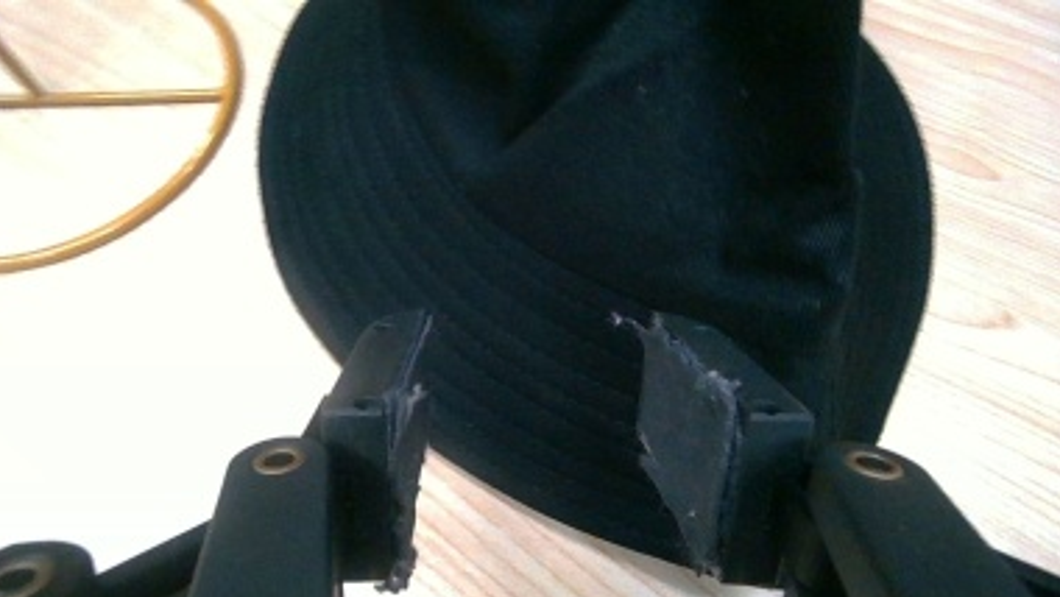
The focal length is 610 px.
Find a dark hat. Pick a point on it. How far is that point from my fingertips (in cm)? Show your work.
Where the fingertips would meet: at (524, 369), depth ≈ 11.2 cm
Dark hat: at (556, 163), depth ≈ 15.3 cm
Ahead = object depth − fingertip depth = 15.3 − 11.2 = 4.1 cm
Right of the fingertips ≈ 1.1 cm
Down from the fingertips ≈ -5.0 cm
Total distance = √(ahead² + right² + down²) = √(4.1² + 1.1² + (-5.0)²) = 6.6 cm
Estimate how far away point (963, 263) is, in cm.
21.2
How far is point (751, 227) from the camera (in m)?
0.129
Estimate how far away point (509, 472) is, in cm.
18.1
